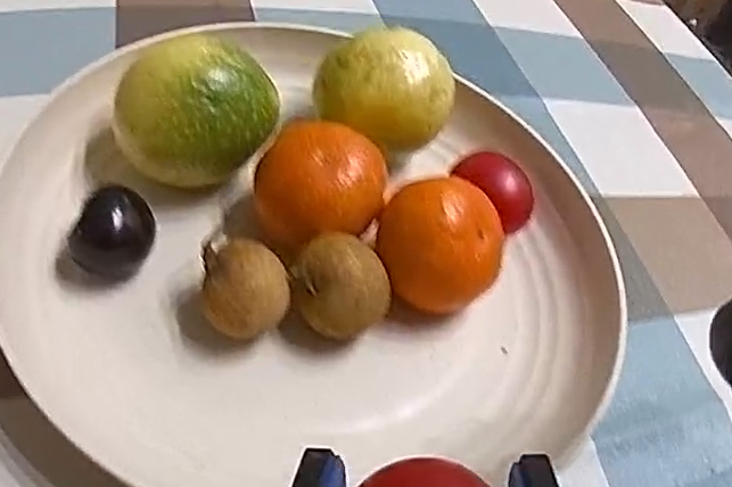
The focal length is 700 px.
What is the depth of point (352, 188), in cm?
23.5
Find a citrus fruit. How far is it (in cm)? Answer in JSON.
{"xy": [195, 105], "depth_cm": 22.1}
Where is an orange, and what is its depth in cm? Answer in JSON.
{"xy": [442, 229], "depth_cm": 23.3}
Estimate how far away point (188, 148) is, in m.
0.227
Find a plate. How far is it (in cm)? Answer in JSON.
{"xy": [207, 423], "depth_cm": 20.3}
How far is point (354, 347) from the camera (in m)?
0.237
